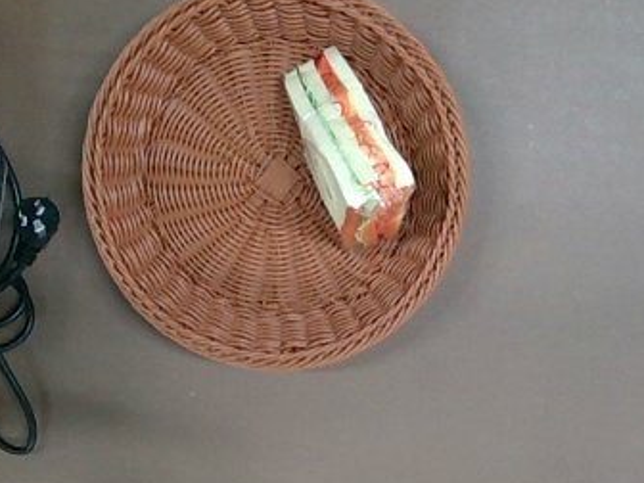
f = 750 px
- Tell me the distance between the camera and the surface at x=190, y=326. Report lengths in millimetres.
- 594 mm, roughly.
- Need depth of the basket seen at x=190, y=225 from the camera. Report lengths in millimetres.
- 617 mm or so.
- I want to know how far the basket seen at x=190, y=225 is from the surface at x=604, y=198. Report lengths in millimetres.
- Around 345 mm, point to point.
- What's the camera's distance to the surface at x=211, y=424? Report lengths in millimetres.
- It's roughly 652 mm from the lens.
